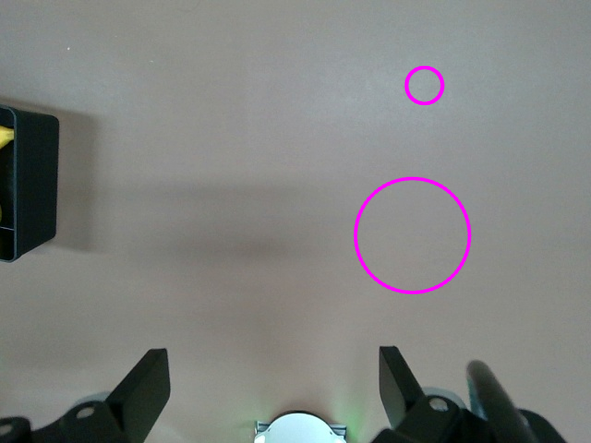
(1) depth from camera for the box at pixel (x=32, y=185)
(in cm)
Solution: 56.9 centimetres
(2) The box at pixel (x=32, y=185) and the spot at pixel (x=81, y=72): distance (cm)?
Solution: 20.2 centimetres
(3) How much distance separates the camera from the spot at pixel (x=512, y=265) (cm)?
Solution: 62.2 centimetres
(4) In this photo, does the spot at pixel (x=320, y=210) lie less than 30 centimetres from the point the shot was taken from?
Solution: no
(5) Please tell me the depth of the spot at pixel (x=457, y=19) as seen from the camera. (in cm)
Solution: 53.7 centimetres
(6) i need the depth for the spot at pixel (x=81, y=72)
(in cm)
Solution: 58.9 centimetres
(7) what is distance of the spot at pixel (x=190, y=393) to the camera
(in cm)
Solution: 72.6 centimetres
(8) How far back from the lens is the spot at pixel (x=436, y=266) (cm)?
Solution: 63.1 centimetres
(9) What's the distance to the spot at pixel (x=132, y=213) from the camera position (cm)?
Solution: 64.2 centimetres
